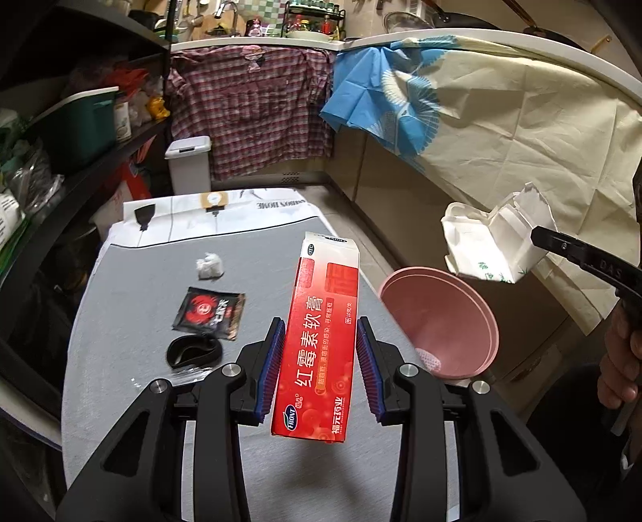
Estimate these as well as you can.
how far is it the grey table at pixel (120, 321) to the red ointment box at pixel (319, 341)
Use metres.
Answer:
0.313
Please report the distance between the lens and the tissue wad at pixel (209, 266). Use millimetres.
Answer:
338
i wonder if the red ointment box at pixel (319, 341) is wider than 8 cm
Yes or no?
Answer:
No
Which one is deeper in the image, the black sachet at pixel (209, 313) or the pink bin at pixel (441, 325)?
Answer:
pink bin
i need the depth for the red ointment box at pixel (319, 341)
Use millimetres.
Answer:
110
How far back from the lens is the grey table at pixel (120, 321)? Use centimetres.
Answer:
25.1
